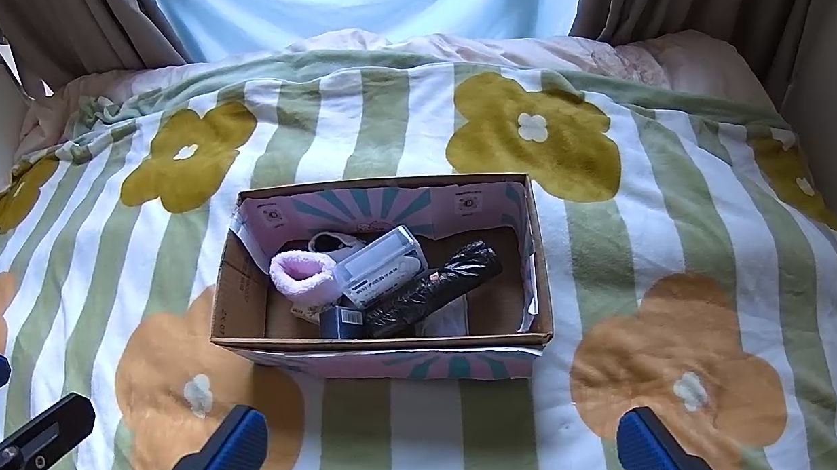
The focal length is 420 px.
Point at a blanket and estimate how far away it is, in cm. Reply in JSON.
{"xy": [677, 264], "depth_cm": 42.5}
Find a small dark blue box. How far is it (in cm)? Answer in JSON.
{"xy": [341, 321], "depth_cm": 40.6}
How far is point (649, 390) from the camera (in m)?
0.402
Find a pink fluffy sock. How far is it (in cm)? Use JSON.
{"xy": [303, 274], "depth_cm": 41.6}
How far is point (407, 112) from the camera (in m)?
0.592
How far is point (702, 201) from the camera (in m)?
0.447
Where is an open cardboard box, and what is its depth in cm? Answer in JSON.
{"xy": [239, 298], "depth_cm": 40.8}
